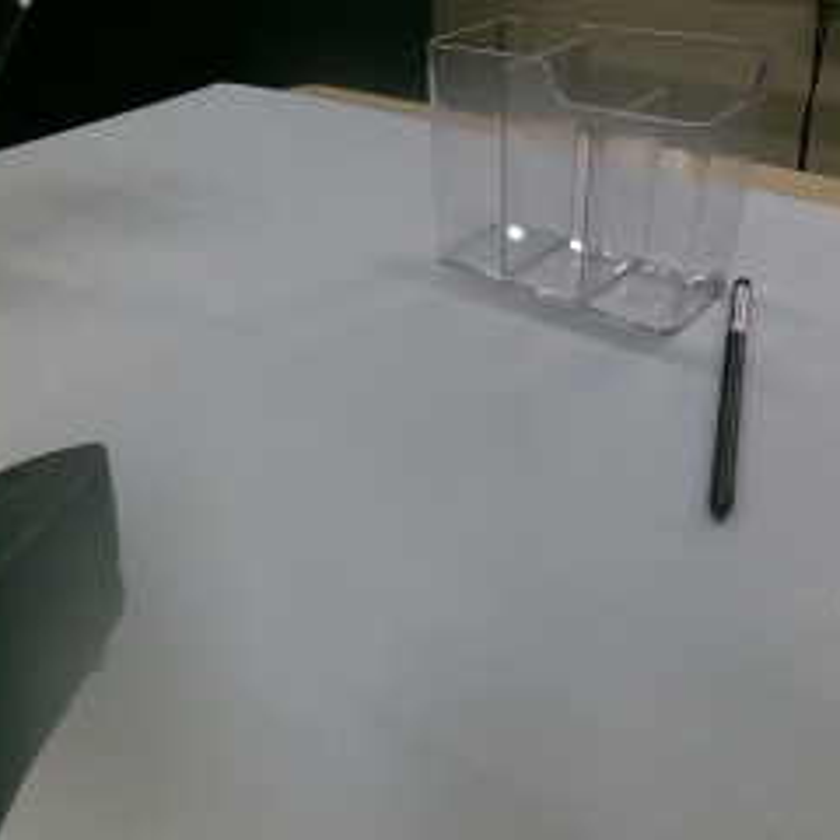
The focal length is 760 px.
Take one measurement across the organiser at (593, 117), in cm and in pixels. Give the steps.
True size ≈ 13.2 cm
Edge pixels: (434, 156), (747, 190)
Apparent size = √((747 − 434)² + (190 − 156)²) = 315 px
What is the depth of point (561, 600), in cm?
21.0
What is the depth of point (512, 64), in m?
0.292
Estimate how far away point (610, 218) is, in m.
0.297
